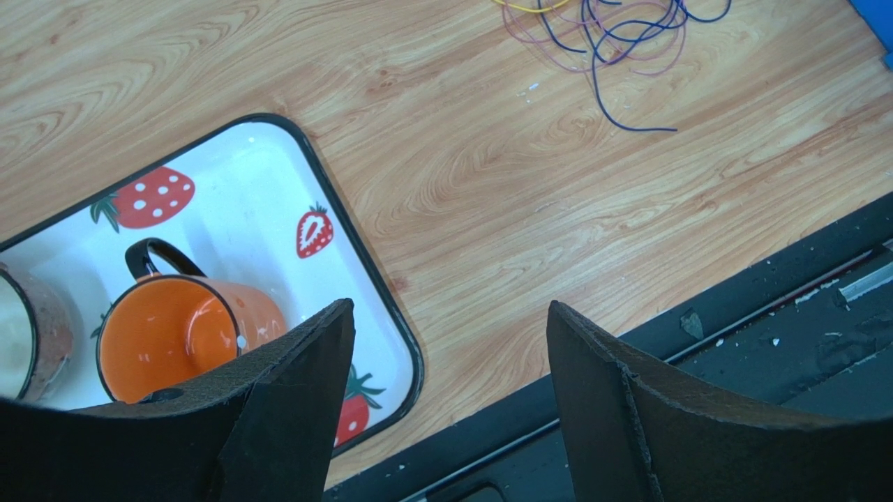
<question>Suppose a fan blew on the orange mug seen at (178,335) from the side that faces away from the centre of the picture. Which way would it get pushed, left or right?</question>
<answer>Right</answer>
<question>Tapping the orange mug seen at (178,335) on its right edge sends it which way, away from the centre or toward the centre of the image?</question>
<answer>Away from the centre</answer>
